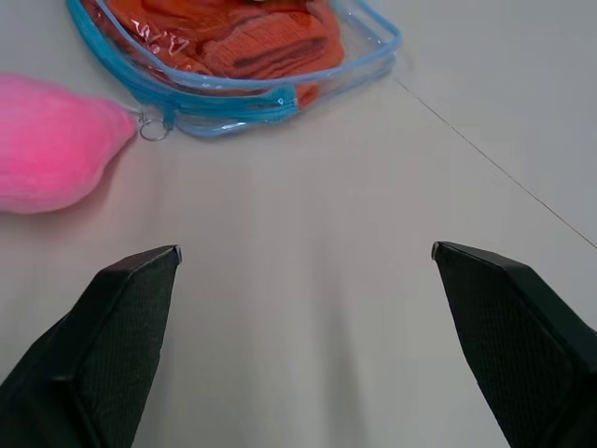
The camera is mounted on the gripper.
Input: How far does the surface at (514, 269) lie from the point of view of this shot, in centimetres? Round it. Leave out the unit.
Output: 7
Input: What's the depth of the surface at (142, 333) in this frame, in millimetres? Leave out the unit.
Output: 75
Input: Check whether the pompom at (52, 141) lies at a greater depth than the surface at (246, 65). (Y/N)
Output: N.
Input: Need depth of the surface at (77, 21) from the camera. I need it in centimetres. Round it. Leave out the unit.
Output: 24
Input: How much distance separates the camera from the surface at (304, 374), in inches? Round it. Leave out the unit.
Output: 7
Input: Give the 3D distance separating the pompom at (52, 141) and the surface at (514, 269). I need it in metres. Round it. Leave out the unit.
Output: 0.18
